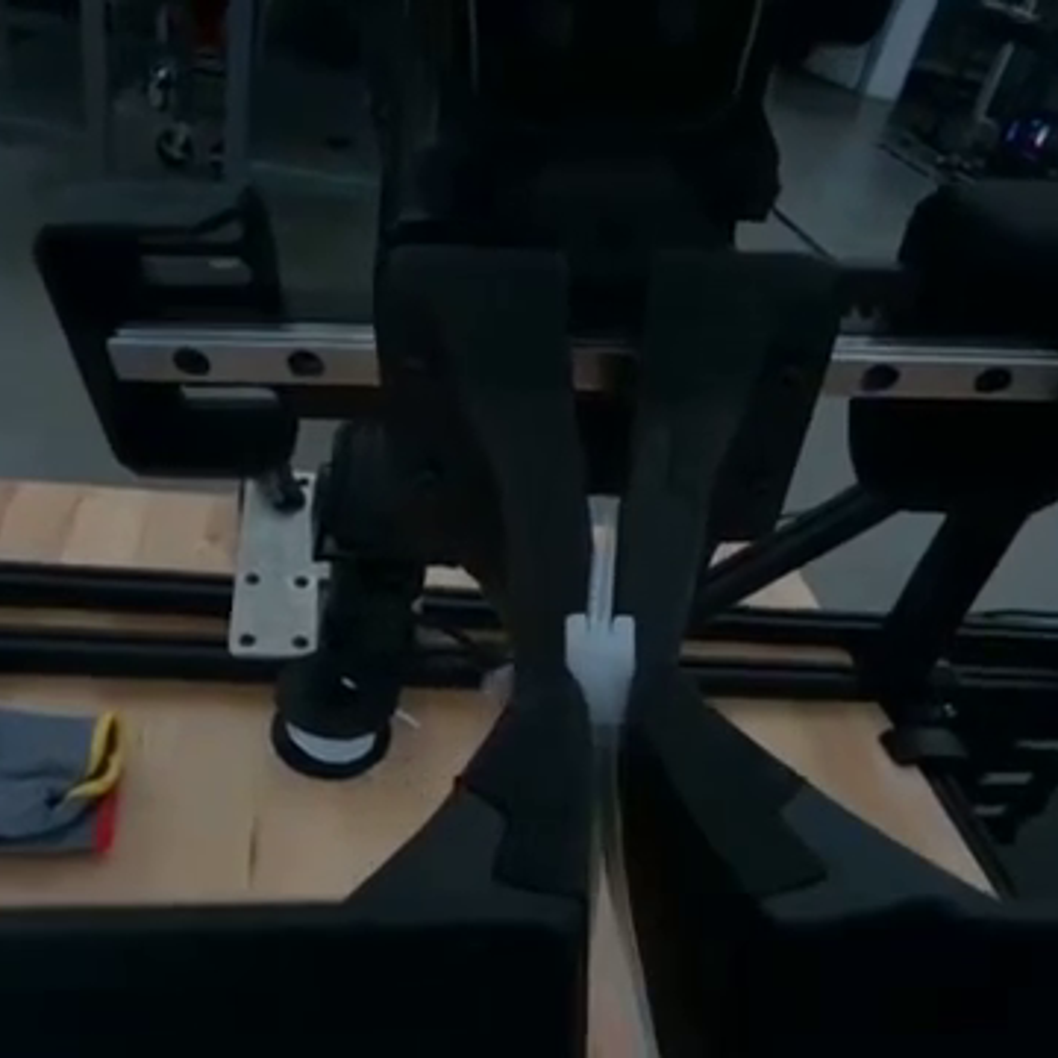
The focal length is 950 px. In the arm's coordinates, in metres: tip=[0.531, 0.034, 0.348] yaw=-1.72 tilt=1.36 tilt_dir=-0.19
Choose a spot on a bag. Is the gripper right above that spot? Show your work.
Bag: pixel (601, 653)
Going straight down, the gripper lands: below the picture
Error right in the picture: about -0.002 m
Error up in the picture: about 0.003 m
Picture right, in the arm's axes = (cos(yaw), sin(yaw)) = (cos(-1.72), sin(-1.72)) = (-0.149, -0.989)
Picture up, in the arm's axes = (-sin(yaw), cos(yaw)) = (0.989, -0.149)
Move = error right * picture right + error up * picture up = -0.002 * (-0.149, -0.989) + 0.003 * (0.989, -0.149) = (0.003, 0.002) m
Target = tip + move = (0.531, 0.034) + (0.003, 0.002) = (0.534, 0.036) m
Distance to move = sqrt(0.003^2 + 0.002^2) = 0.004 m
Lined up (within 0.02 m)? 0.004 < 0.02, so yes
